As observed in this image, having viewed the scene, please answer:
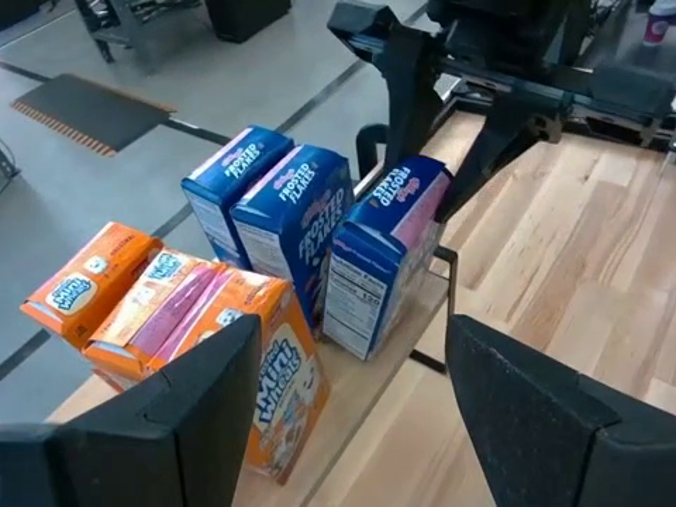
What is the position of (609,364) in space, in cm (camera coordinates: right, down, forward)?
(26.1, 10.7, 44.8)

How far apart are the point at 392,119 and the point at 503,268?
34.0 cm

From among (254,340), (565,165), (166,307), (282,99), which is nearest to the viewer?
(254,340)

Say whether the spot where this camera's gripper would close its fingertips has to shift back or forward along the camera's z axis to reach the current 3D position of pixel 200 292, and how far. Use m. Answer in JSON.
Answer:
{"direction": "forward", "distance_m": 0.117}

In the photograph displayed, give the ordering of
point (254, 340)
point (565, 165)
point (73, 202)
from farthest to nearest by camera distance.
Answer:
1. point (73, 202)
2. point (565, 165)
3. point (254, 340)

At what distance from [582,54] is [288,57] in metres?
1.797

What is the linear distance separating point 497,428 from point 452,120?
73.8cm

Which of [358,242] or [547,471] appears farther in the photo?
[358,242]

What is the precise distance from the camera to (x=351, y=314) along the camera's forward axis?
0.280m

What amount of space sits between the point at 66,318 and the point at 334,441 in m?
0.174

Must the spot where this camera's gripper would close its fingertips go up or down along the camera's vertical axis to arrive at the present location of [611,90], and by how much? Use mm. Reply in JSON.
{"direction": "up", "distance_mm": 91}

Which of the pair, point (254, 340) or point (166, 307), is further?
point (166, 307)

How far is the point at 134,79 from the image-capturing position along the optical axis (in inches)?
127.73

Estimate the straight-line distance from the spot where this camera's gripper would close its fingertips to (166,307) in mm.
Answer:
144

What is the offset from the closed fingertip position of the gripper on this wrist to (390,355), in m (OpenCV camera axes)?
(0.032, 0.052, 0.215)

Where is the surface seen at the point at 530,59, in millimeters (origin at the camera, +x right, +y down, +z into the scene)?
(96, -97, 232)

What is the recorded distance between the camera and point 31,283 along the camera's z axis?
76.72 inches

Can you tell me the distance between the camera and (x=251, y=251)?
0.288m

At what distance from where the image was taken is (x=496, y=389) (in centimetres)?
8.3

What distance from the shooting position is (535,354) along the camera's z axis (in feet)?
0.278

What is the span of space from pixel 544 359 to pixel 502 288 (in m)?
0.469

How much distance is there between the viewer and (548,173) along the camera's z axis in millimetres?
641

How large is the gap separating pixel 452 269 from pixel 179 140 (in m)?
2.527

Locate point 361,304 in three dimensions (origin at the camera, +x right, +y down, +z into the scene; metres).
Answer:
(0.013, 0.030, 0.265)

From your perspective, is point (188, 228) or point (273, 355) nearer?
point (273, 355)

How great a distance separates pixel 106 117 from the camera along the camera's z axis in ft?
9.540

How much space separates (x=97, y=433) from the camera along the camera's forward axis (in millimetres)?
41
